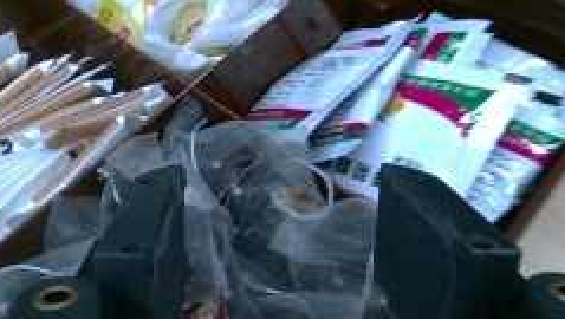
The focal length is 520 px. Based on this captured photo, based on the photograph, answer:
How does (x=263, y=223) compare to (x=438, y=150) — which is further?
(x=438, y=150)

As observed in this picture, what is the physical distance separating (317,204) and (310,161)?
1.02 inches

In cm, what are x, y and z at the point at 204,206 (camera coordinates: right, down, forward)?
(-2.7, 1.6, 17.4)

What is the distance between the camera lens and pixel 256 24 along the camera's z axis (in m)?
0.23

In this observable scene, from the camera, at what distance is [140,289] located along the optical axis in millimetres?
70

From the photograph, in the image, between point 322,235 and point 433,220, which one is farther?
point 322,235

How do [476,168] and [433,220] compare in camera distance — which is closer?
[433,220]

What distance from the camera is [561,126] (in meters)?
0.20

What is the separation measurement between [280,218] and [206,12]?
0.12 m

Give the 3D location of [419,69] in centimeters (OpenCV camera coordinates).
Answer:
(5.6, -3.7, 21.8)

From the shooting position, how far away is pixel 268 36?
230 millimetres

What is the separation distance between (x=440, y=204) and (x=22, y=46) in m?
0.25

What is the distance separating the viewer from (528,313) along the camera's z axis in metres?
0.07

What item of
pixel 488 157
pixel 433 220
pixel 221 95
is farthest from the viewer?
pixel 221 95

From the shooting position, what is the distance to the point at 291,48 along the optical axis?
0.25 meters

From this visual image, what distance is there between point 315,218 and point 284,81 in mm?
95

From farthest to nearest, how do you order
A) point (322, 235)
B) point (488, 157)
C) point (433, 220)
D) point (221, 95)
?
point (221, 95), point (488, 157), point (322, 235), point (433, 220)

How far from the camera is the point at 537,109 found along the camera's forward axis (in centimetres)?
20.3

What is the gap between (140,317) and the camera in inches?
2.76

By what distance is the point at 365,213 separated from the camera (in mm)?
168

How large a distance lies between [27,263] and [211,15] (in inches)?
5.31

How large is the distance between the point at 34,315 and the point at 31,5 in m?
0.24

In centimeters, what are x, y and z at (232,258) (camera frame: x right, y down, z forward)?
(-1.6, 3.2, 16.4)
